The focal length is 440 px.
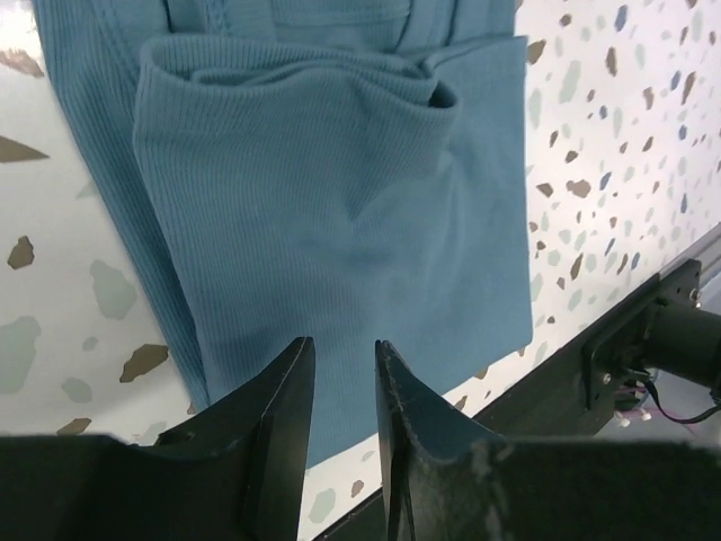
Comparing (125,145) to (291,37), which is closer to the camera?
(125,145)

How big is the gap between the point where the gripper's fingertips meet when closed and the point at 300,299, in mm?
34

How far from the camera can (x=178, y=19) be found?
0.136 meters

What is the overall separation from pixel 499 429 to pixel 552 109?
0.716 feet

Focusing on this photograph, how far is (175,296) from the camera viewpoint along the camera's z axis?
0.155 meters

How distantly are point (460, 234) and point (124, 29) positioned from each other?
164 millimetres

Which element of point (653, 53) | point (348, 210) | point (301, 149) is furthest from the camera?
point (653, 53)

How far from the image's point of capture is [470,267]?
0.238 m

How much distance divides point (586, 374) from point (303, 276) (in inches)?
11.81

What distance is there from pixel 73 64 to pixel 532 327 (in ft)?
0.910

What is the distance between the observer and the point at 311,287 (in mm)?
174

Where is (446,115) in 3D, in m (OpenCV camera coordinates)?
(0.030, -0.061, 0.169)

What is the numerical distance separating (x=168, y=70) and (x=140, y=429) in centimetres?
13.0

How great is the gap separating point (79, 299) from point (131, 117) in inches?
2.44

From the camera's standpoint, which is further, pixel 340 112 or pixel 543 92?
pixel 543 92

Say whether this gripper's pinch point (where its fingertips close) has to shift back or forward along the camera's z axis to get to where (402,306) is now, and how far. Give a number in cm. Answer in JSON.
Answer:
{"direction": "forward", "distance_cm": 6.4}

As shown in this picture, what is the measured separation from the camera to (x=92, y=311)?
148mm

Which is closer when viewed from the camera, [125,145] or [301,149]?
[125,145]

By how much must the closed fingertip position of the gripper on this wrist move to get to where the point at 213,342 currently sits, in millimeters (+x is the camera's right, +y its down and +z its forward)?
(-47, 0, 8)

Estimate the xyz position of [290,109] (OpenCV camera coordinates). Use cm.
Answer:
(-2.6, -5.5, 14.8)

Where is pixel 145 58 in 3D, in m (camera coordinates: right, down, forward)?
(-0.061, -0.060, 0.120)

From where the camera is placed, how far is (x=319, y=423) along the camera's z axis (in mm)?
199

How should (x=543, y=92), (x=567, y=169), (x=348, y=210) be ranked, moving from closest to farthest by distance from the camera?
(x=348, y=210) → (x=543, y=92) → (x=567, y=169)

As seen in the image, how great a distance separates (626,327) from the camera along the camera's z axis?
1.230 ft

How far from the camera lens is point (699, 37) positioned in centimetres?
34.1

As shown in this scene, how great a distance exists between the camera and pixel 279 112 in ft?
0.479

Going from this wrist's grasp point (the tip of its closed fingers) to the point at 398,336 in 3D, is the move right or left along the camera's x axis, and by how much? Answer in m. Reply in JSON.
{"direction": "right", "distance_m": 0.023}
